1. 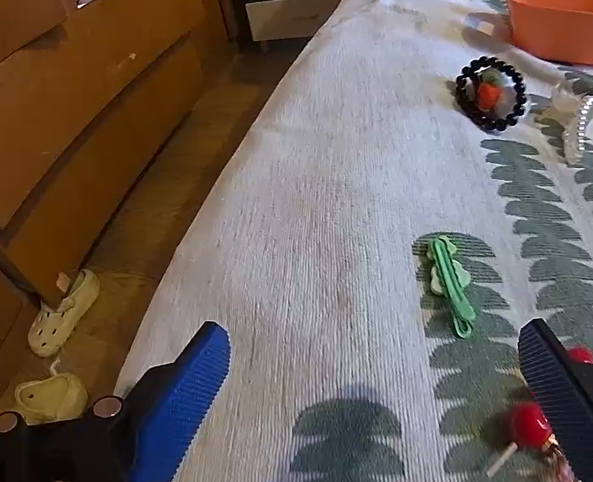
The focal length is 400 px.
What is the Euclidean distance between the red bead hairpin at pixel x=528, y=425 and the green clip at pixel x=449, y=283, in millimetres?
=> 82
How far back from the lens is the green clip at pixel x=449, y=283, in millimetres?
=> 187
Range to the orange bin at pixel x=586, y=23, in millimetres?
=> 279
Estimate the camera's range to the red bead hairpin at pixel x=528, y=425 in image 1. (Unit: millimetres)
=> 125
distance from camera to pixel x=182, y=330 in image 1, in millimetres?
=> 227
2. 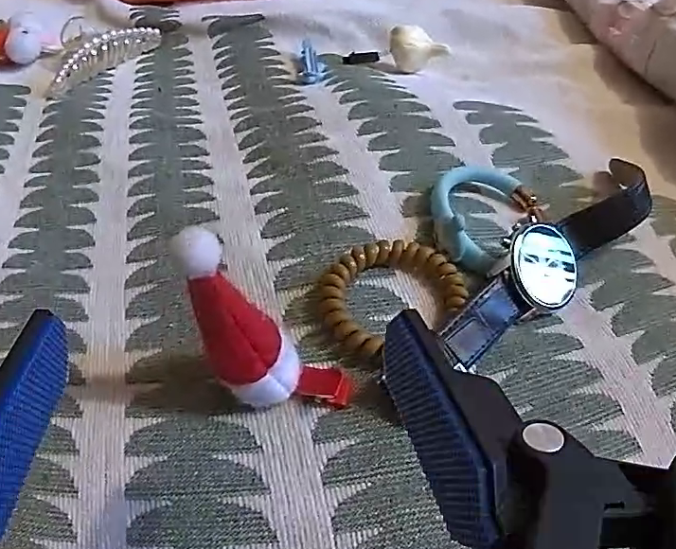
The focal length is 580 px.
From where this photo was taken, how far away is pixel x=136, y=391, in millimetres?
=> 204
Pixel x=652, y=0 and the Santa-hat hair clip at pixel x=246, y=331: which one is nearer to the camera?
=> Santa-hat hair clip at pixel x=246, y=331
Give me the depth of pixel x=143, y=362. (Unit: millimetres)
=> 213
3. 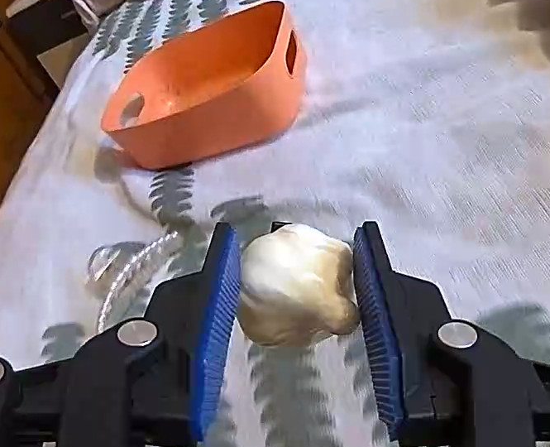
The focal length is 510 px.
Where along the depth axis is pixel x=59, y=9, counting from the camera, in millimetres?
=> 1389
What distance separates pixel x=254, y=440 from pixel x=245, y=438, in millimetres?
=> 6
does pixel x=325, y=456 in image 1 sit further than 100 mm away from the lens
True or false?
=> True
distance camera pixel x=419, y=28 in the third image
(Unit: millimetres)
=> 457
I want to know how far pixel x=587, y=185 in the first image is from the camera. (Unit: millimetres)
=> 216
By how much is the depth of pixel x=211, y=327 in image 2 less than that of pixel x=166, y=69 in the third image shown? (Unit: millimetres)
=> 373
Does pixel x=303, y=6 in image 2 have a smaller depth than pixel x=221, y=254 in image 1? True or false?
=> False
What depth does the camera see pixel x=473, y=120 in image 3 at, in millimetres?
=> 348
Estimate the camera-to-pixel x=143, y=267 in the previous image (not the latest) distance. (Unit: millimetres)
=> 247
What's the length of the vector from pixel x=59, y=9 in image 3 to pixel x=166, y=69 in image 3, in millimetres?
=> 1113
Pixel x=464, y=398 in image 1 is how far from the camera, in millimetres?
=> 153
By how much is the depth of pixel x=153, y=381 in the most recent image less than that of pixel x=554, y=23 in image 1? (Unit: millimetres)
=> 225
